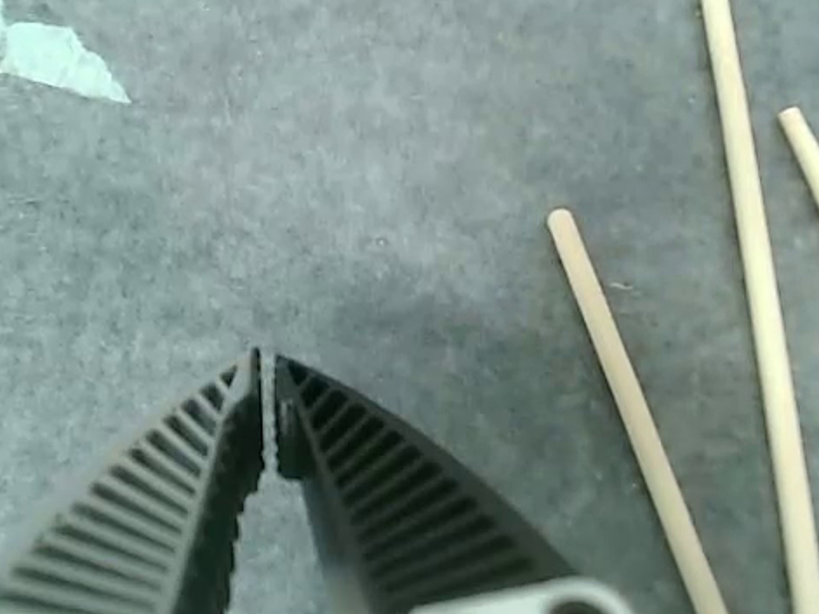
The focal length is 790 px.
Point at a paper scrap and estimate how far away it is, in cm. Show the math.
Position in the image: (32, 51)
Endpoints: (27, 79), (52, 25)
Apparent size = √((52 − 27)² + (79 − 25)²) = 60 px
Real size ≈ 1.2 cm
Distance = focal length × real size ÷ apparent size = 790 × 1.2 ÷ 60 = 15.8 cm
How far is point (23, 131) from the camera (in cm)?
16.2
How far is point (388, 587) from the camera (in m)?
0.082
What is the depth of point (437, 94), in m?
0.166
